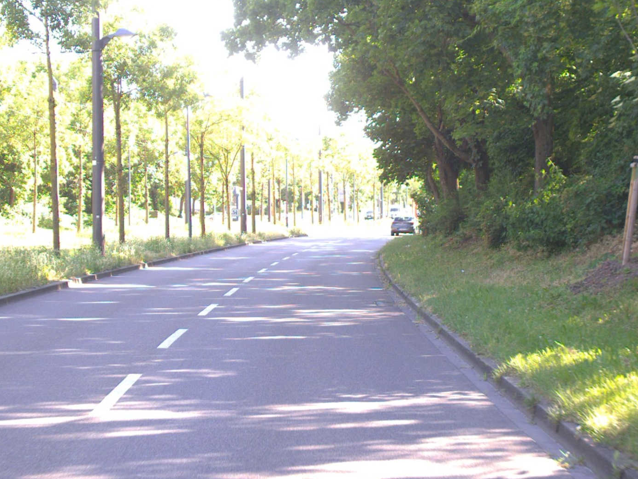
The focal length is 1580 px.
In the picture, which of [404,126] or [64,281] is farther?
[404,126]

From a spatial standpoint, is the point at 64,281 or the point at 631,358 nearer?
the point at 631,358

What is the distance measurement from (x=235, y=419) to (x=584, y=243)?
576 inches

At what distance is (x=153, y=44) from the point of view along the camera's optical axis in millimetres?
48230

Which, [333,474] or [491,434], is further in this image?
[491,434]

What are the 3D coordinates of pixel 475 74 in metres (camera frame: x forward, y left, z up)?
(30.27, -3.00, 3.14)

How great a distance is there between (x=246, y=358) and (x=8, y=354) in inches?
101

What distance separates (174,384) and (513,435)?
395cm

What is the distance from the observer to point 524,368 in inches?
540

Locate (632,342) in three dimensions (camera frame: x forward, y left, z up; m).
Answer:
(14.58, -2.88, -0.94)

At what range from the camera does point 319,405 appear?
12.7m

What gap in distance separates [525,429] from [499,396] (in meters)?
2.11

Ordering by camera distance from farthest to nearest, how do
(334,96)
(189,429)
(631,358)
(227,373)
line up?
(334,96) → (227,373) → (631,358) → (189,429)

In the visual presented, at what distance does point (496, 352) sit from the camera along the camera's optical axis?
1572 centimetres

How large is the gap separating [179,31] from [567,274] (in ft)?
85.7

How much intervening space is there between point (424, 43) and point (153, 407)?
1822cm

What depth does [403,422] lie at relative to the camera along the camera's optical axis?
11865 millimetres

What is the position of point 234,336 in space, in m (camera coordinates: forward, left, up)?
(19.65, 1.05, -1.19)

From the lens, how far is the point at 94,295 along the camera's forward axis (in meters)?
28.2

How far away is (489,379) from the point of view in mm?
14723

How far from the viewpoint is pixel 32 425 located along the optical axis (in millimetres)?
11399

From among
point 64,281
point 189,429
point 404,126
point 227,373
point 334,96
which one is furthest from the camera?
point 334,96

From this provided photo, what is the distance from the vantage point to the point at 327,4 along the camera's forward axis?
35.5m
